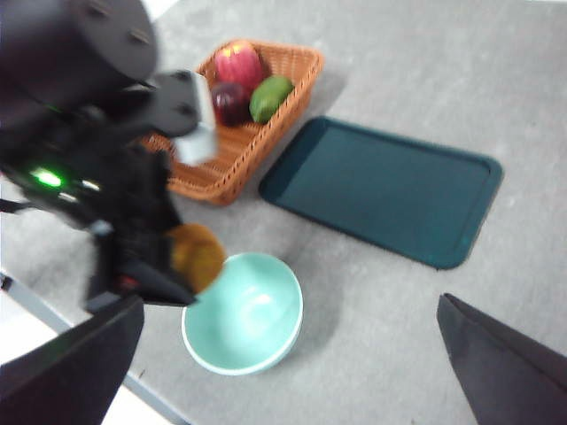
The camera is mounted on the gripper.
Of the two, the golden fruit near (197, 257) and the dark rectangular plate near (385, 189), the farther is the dark rectangular plate.
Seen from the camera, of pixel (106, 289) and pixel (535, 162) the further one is pixel (535, 162).
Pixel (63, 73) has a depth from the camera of 0.179 m.
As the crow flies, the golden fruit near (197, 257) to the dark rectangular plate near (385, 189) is 0.268 m.
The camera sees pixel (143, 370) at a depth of 0.426 m.
